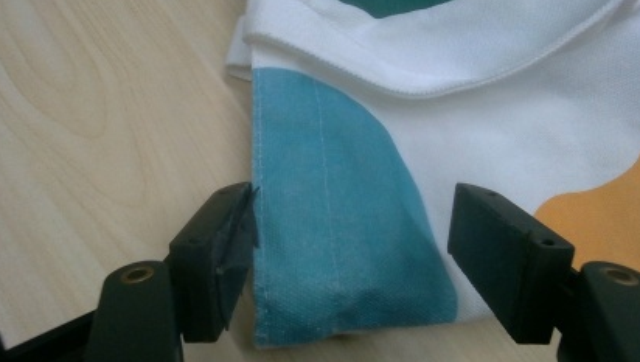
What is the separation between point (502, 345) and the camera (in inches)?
5.39

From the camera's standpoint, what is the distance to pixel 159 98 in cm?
13.5

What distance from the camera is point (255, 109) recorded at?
0.14m

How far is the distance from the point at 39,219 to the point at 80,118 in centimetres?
3.8

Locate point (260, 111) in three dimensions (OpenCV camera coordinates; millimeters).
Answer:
(-24, -28, 138)

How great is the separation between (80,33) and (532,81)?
202 mm

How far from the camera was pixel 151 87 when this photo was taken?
0.14 metres

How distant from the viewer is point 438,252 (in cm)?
13.6

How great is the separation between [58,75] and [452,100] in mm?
163

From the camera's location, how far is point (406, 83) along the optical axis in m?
0.15

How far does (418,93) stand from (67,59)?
0.14m

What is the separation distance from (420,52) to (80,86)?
14.3 cm

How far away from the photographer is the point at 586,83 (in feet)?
0.55

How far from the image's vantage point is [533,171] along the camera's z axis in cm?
15.8

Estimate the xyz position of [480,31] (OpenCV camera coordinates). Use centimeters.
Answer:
(7.7, -7.2, 16.1)

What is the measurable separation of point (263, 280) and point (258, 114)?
6.7 centimetres

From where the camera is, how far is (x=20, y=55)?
0.408 feet

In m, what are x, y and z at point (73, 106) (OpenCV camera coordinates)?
(-0.091, -0.028, 0.124)
